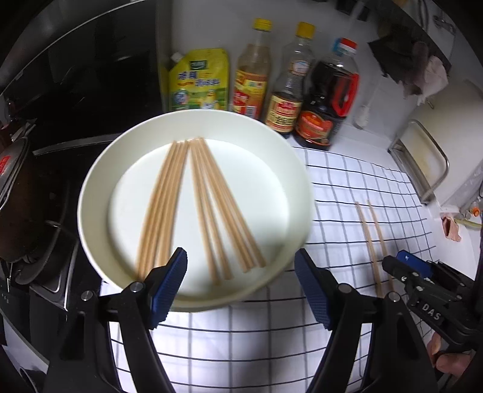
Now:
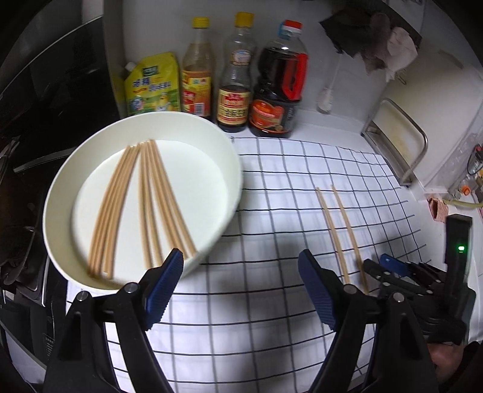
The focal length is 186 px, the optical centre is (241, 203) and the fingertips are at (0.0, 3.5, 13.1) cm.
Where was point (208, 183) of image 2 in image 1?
[268, 190]
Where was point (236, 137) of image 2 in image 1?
[292, 146]
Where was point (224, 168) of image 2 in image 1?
[284, 177]
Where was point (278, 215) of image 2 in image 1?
[327, 226]
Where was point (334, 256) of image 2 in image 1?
[370, 266]
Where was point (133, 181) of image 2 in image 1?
[186, 180]
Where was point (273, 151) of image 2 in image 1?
[319, 163]
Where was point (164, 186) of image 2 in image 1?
[223, 189]
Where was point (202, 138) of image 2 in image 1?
[260, 143]
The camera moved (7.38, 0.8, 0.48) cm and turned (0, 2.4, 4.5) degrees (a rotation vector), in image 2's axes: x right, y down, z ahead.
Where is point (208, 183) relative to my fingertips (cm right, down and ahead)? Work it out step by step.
Match in image 1: (268, 190)
Lens distortion: small
Without the rotation = (268, 190) rotated by (0, -2.4, -4.5) degrees = (259, 188)
Shift in x = 259 − 208 = 51 px
Pixels from centre = 259 − 241 = 18 px
Depth = (focal length × move right − pixels from centre × move ahead) ÷ shift = (186 × 7.38 − 18 × 0.48) ÷ 51 = (1372.68 − 8.64) ÷ 51 = 1364.04 ÷ 51 = 26.7 cm
Right of the camera = (x − centre x) × depth ÷ focal length = (208 − 241) × 26.7 ÷ 186 = -4.7 cm
Down from the camera = (y − centre y) × depth ÷ focal length = (183 − 203) × 26.7 ÷ 186 = -2.9 cm
From the fingertips = (right, down, depth) − fingertips = (-4.7, -2.9, 26.7) − (0.0, 3.5, 13.1) = (-4.7, -6.4, 13.6) cm
Between the fingers? no
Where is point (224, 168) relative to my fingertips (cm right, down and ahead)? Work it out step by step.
Match in image 1: (284, 177)
Lens distortion: small
Without the rotation = (284, 177) rotated by (0, -2.4, -4.5) degrees = (274, 174)
Shift in x = 274 − 224 = 50 px
Pixels from centre = 274 − 241 = 33 px
Depth = (focal length × move right − pixels from centre × move ahead) ÷ shift = (186 × 7.38 − 33 × 0.48) ÷ 50 = (1372.68 − 15.84) ÷ 50 = 1356.84 ÷ 50 = 27.1 cm
Right of the camera = (x − centre x) × depth ÷ focal length = (224 − 241) × 27.1 ÷ 186 = -2.5 cm
Down from the camera = (y − centre y) × depth ÷ focal length = (168 − 203) × 27.1 ÷ 186 = -5.1 cm
From the fingertips = (right, down, depth) − fingertips = (-2.5, -5.1, 27.1) − (0.0, 3.5, 13.1) = (-2.5, -8.6, 14.0) cm
Between the fingers? no
